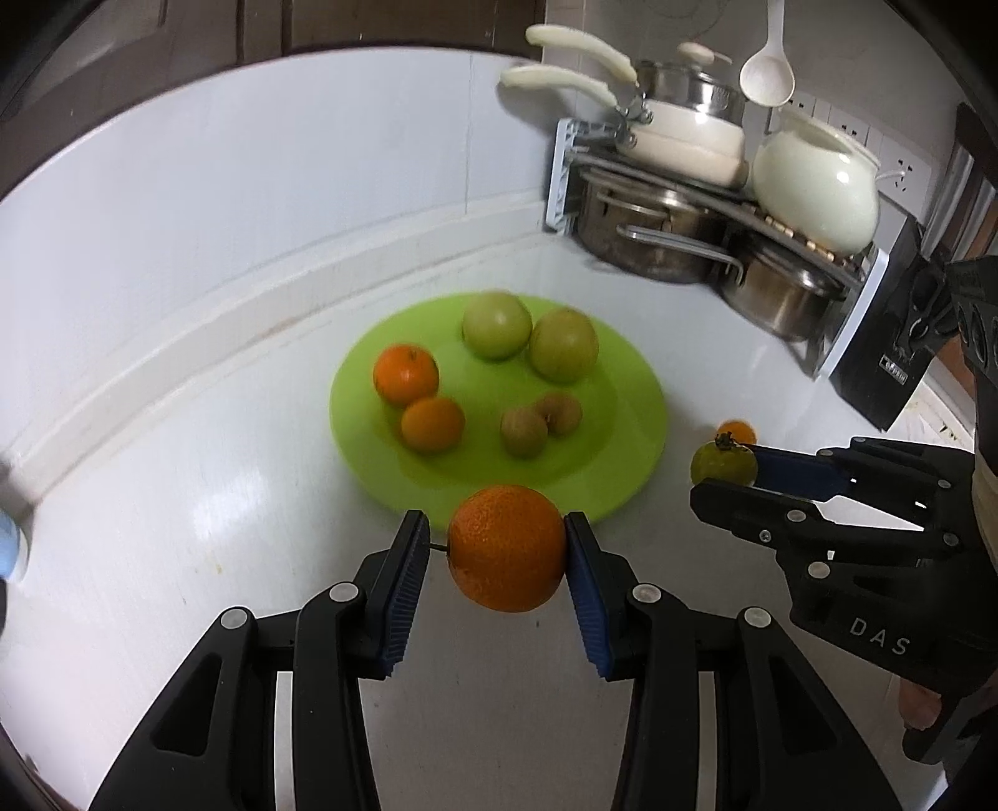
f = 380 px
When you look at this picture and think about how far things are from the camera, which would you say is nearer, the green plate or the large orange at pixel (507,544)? the large orange
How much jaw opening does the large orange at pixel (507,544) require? 3.4 cm
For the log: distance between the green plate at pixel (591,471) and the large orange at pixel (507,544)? 12.4 cm
